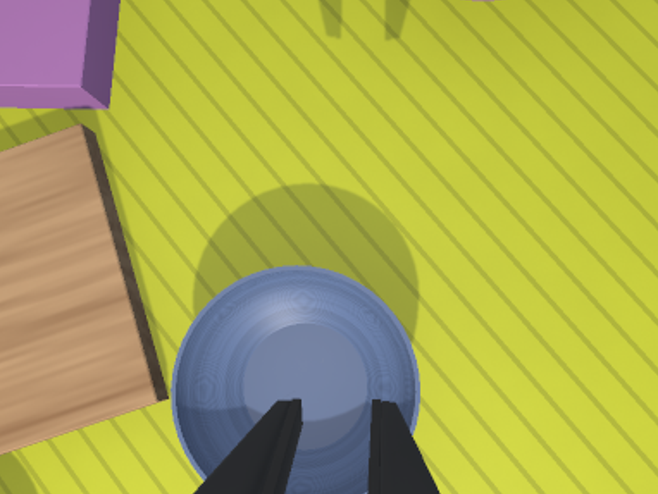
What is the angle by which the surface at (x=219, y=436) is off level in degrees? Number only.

42

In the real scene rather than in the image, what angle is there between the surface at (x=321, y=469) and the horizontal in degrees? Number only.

35

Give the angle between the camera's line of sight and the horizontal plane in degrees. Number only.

76

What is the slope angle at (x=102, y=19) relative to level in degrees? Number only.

90

